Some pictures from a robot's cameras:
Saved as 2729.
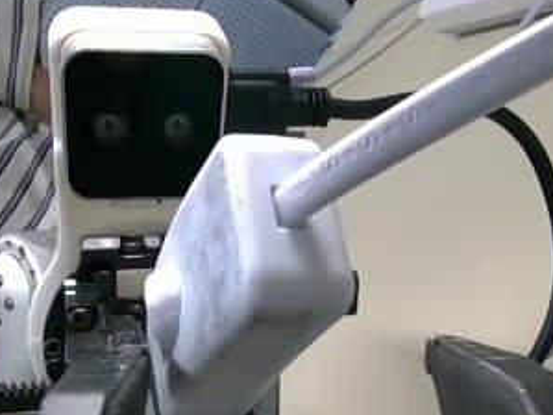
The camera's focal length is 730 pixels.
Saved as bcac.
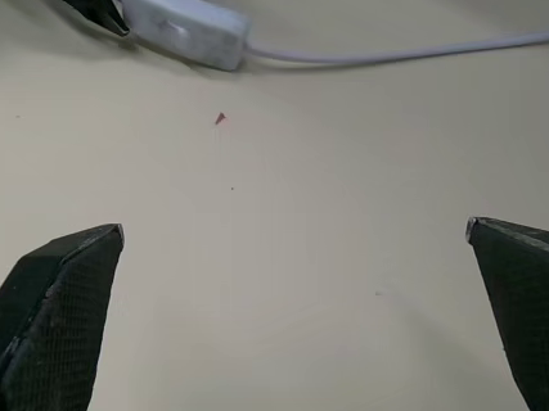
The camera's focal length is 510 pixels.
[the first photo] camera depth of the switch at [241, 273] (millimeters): 82
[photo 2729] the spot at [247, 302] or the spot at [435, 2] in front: spot at [247, 302]
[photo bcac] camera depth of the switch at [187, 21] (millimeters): 227
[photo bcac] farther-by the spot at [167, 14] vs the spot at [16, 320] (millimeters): 165
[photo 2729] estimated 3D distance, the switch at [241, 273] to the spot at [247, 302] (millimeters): 4
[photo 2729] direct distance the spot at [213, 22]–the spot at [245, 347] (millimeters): 125
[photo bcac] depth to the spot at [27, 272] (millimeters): 72
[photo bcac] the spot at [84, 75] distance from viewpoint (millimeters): 248
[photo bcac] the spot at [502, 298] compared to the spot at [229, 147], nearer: spot at [502, 298]
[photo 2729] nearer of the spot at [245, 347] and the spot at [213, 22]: spot at [245, 347]
